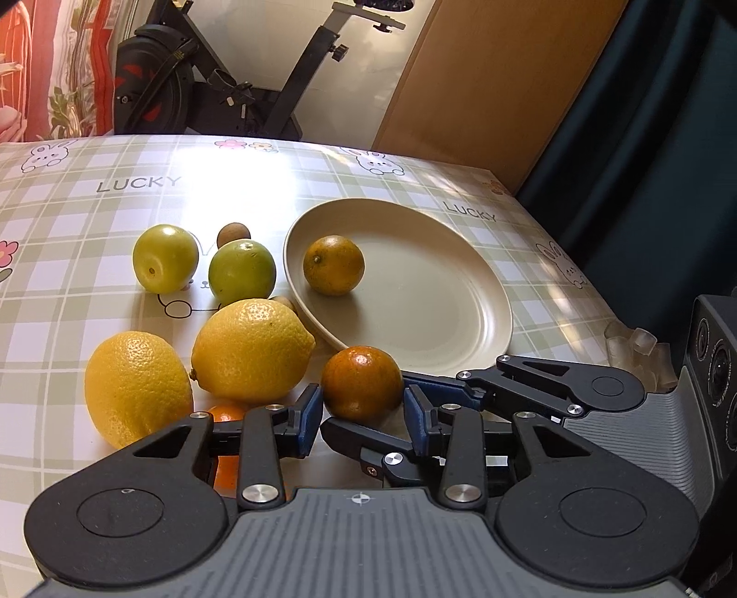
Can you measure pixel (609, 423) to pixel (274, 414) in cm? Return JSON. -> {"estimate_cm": 13.3}
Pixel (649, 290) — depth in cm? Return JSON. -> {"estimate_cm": 38.0}
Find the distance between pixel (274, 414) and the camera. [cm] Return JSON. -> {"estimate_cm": 10.3}
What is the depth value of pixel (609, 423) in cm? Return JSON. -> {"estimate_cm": 11.2}
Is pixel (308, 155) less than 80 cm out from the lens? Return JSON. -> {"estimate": true}
